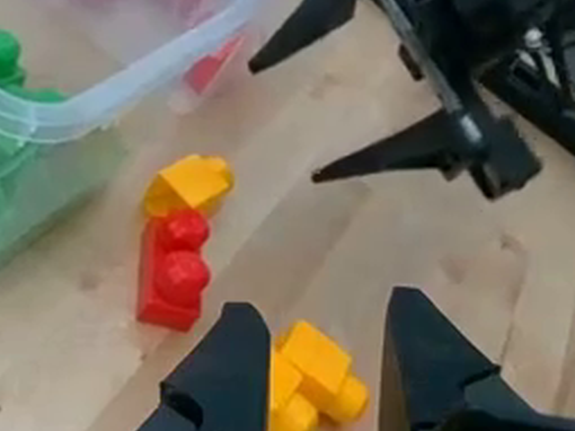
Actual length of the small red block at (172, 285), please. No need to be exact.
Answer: In real life, the small red block at (172, 285) is about 7 cm long.
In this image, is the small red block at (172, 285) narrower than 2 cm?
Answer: no
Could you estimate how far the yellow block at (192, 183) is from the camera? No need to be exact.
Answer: From where the picture was taken, the yellow block at (192, 183) is about 44 cm away.
